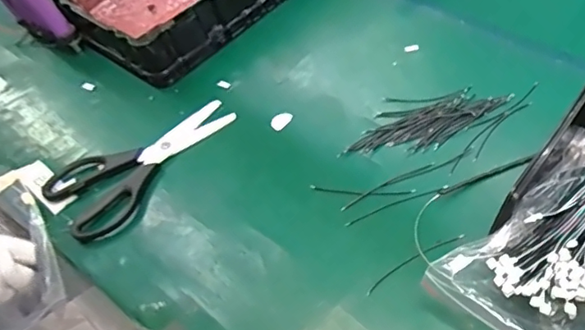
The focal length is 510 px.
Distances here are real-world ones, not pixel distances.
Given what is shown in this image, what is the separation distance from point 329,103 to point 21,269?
328 millimetres

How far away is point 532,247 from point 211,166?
335 mm

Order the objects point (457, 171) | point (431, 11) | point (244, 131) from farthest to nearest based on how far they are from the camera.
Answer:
point (431, 11) > point (244, 131) > point (457, 171)

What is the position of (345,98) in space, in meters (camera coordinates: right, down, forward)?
(0.060, -0.069, 0.557)

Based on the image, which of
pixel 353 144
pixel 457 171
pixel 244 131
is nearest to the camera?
pixel 457 171

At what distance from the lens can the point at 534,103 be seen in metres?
0.489

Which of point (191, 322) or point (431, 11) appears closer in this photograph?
point (191, 322)

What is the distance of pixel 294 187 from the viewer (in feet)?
1.645

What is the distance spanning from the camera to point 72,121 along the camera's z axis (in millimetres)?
662

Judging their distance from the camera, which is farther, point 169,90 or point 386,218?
point 169,90

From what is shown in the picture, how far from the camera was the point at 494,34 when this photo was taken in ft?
1.865

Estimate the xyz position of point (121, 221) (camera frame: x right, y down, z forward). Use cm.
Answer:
(-15.4, 5.6, 53.1)

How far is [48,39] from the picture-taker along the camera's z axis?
774 millimetres

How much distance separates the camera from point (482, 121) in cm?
49.1

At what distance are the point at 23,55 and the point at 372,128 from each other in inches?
19.71

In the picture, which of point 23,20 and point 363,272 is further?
point 23,20

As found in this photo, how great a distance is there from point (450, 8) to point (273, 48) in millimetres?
222

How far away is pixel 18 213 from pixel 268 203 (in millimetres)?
268

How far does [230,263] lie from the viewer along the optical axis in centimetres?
46.2

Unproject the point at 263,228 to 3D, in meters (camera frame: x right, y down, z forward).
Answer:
(-0.023, 0.059, 0.482)

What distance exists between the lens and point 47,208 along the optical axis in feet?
1.862

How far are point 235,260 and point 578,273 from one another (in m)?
0.286

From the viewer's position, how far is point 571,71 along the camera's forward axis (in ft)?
1.629
